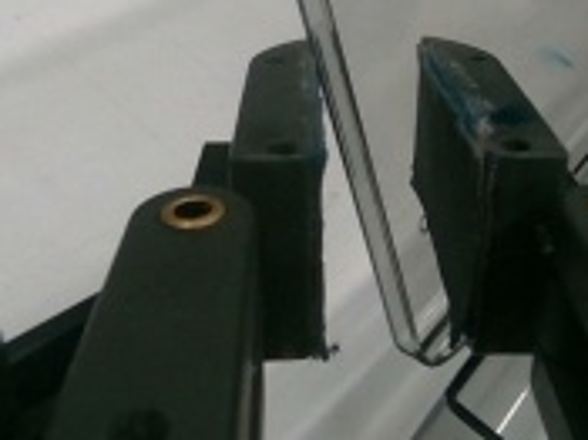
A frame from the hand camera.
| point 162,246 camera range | 71 millimeters |
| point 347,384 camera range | 164 millimeters |
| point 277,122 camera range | 86 millimeters |
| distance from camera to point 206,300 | 64 millimeters |
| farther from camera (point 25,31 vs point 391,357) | point 25,31 |
